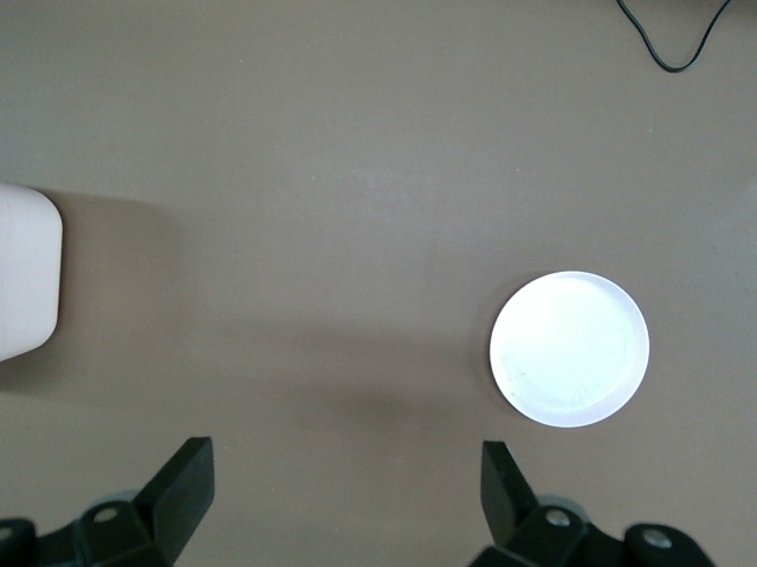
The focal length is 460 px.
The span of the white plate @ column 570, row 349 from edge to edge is 19 cm.
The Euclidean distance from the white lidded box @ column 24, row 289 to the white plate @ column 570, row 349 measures 61 cm.
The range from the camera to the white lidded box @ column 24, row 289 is 48 cm.
